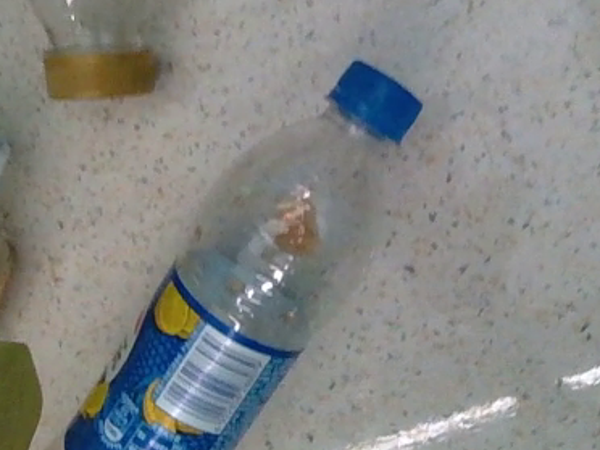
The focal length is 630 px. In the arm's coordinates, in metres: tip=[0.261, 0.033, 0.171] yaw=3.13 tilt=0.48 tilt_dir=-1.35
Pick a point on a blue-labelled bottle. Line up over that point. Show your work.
Blue-labelled bottle: pixel (215, 350)
Spot straight below the gripper: (394, 227)
Error right in the image: about -0.056 m
Error up in the image: about -0.033 m
Image right, in the arm's axes = (cos(yaw), sin(yaw)) = (cos(3.13), sin(3.13)) = (-1.000, 0.012)
Image up, in the arm's axes = (-sin(yaw), cos(yaw)) = (-0.012, -1.000)
Move = error right * image right + error up * image up = -0.056 * (-1.000, 0.012) + (-0.033) * (-0.012, -1.000) = (0.056, 0.032) m
Target = tip + move = (0.261, 0.033) + (0.056, 0.032) = (0.317, 0.065) m
Length of the move = sqrt(0.056^2 + 0.032^2) = 0.064 m
Lined up before the move (within 0.02 m)? 0.064 >= 0.02, so no
